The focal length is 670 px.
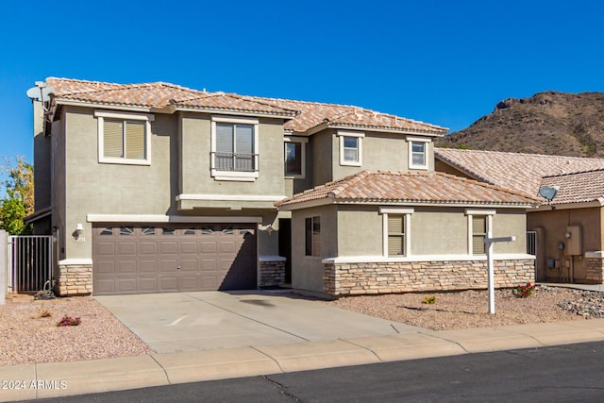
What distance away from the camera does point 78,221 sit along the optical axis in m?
20.9

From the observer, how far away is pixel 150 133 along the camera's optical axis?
21.9 m

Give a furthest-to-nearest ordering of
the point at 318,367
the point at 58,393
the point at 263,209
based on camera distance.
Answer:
the point at 263,209 > the point at 318,367 > the point at 58,393

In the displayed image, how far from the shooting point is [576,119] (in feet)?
216

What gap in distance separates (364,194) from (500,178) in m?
11.7

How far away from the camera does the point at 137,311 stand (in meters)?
17.2

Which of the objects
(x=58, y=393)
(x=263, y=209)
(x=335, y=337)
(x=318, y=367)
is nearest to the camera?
(x=58, y=393)

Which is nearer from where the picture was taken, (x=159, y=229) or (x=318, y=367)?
(x=318, y=367)

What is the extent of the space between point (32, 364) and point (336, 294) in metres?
10.2

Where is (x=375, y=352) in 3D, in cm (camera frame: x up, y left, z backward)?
(-260, -126, -1155)

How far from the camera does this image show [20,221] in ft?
102

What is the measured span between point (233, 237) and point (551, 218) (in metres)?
11.8

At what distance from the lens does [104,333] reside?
13320mm

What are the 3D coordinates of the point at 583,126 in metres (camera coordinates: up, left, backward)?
(6.97, -26.33, -62.69)

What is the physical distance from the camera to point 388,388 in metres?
9.16

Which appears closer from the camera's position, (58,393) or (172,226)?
(58,393)

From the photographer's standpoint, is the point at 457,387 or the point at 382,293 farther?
the point at 382,293

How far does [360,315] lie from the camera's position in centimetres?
1630

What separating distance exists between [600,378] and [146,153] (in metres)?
16.0

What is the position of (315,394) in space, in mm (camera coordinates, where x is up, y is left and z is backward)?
(-2541, -181, -8852)

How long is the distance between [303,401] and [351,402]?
61 centimetres

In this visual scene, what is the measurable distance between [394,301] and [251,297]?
4.62m

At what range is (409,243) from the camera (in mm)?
20344
